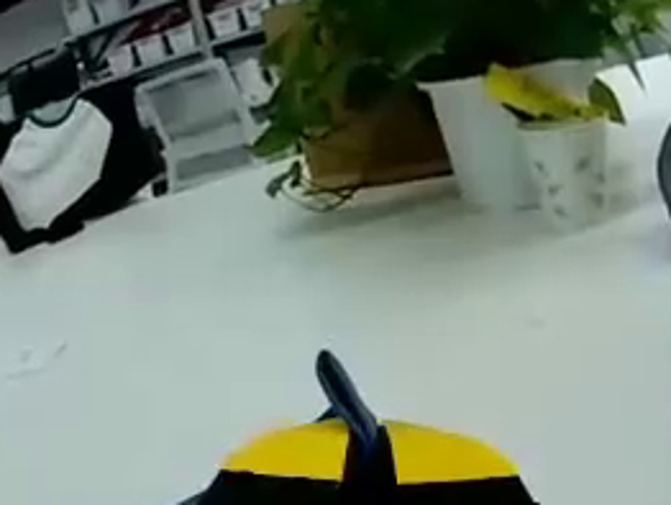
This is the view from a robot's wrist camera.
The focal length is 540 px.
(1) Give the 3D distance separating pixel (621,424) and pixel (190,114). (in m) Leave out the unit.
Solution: 2.275
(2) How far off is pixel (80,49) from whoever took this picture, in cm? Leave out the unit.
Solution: 478.3
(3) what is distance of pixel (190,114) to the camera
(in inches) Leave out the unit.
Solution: 88.4
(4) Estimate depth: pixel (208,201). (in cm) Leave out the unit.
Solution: 85.5
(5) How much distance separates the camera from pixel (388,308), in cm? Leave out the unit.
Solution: 38.1
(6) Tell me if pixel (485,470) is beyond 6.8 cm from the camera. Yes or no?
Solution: Yes
